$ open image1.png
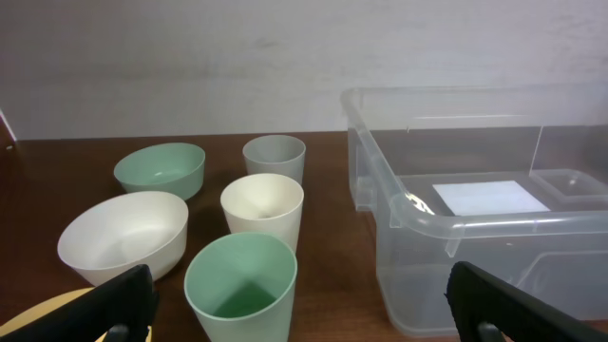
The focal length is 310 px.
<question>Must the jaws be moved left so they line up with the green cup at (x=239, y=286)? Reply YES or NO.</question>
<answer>YES</answer>
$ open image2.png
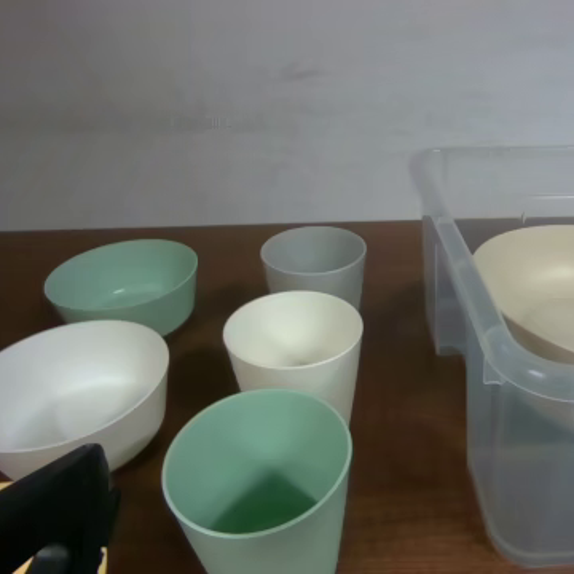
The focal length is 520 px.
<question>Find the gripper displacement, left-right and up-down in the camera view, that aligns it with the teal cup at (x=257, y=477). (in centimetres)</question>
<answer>5.5 cm left; 13.1 cm down</answer>
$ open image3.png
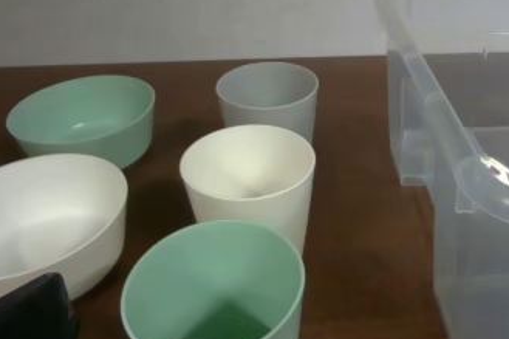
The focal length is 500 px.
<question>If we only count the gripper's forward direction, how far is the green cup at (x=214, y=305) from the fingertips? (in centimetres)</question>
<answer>12.4 cm</answer>
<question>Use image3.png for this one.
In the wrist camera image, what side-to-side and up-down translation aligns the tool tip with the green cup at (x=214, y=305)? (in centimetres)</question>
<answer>5.4 cm left; 13.2 cm down</answer>
